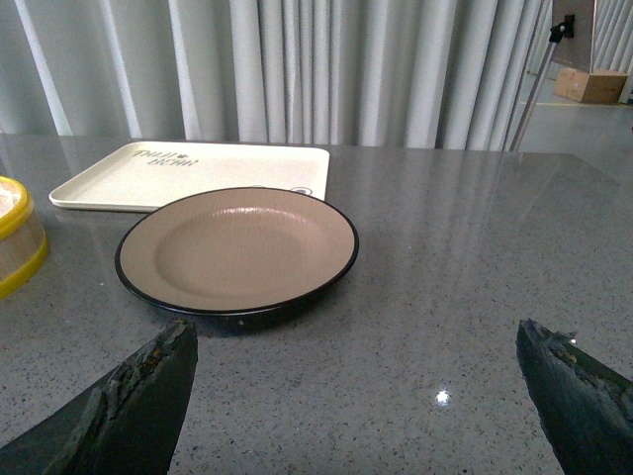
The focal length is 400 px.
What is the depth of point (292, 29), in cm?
66.6
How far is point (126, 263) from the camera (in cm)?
33.0
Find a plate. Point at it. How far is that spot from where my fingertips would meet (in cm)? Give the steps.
Where the fingertips would meet: at (347, 330), depth ≈ 10.0 cm
Plate: at (233, 251), depth ≈ 39.7 cm
Ahead = object depth − fingertip depth = 39.7 − 10.0 = 29.7 cm
Right of the fingertips ≈ -9.1 cm
Down from the fingertips ≈ -1.3 cm
Distance = √(ahead² + right² + down²) = √(29.7² + (-9.1)² + (-1.3)²) = 31.1 cm
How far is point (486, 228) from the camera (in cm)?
49.8
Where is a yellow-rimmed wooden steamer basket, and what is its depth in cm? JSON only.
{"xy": [23, 237], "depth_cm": 38.0}
